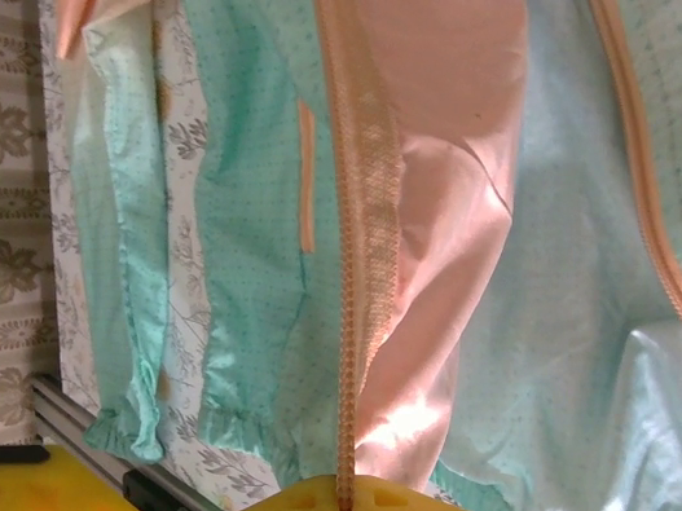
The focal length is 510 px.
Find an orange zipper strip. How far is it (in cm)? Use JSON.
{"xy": [304, 115], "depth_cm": 23.5}
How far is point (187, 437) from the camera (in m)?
0.375
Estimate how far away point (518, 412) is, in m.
0.196
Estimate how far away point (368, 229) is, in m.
0.092
